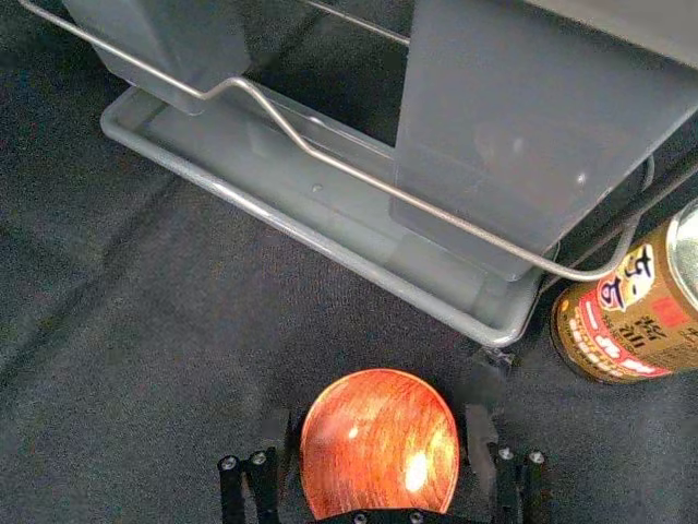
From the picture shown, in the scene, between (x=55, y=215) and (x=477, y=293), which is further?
(x=55, y=215)

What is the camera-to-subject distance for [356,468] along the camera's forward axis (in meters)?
0.180

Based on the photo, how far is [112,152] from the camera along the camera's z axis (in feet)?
0.795

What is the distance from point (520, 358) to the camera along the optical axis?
20.3cm

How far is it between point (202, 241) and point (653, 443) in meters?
0.235

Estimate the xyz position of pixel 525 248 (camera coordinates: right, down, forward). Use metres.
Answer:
(0.059, -0.005, 0.144)

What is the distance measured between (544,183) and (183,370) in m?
0.174

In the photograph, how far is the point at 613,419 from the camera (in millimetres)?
195

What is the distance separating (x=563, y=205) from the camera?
11.6 centimetres

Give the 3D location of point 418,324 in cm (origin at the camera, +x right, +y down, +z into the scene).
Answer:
(3.4, 3.0, 21.0)

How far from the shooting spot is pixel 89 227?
8.92 inches

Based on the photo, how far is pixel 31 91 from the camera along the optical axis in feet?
0.845

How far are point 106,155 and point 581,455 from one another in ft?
0.944

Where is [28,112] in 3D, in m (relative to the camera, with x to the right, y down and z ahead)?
(-0.189, -0.089, 0.252)

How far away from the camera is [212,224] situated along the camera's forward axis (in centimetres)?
22.6

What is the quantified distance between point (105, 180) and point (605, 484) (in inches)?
11.45

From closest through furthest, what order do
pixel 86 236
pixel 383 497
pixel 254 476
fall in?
pixel 254 476 < pixel 383 497 < pixel 86 236

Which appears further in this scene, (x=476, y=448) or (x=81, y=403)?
(x=81, y=403)

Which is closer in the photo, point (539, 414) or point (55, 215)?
point (539, 414)

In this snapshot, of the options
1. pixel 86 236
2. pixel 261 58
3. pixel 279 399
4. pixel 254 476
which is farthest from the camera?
pixel 261 58

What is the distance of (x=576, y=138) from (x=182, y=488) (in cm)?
19.9

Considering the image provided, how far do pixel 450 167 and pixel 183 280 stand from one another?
149 mm

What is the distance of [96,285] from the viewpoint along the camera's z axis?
0.216 metres
